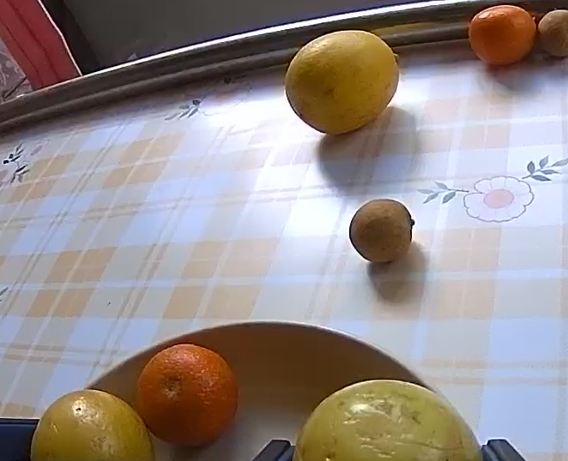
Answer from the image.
Of the pair the spot at (184, 25) and the spot at (536, 416), the one farther out is the spot at (184, 25).
The additional distance from the camera to the spot at (429, 17), beyond the spot at (362, 386), is 24.9 cm.
Relative to the camera, the spot at (55, 267) sits at a depth of 37.3 cm.
From the lens, the spot at (133, 425) is about 21.7 cm away.
